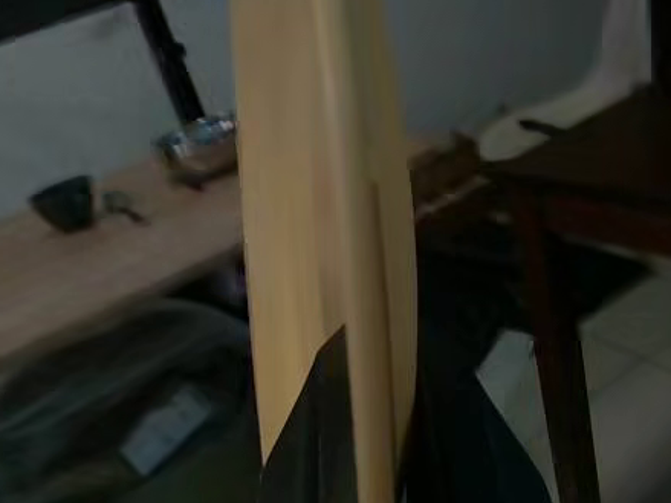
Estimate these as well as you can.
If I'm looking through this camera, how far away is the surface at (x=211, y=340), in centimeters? 99.5 cm.
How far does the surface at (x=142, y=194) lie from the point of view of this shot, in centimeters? 94.9 cm.
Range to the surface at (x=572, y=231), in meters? 0.637 m.
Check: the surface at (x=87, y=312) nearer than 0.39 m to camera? No.
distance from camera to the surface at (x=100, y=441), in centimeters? 84.2 cm.
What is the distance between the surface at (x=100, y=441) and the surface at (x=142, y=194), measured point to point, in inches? 14.6 in.
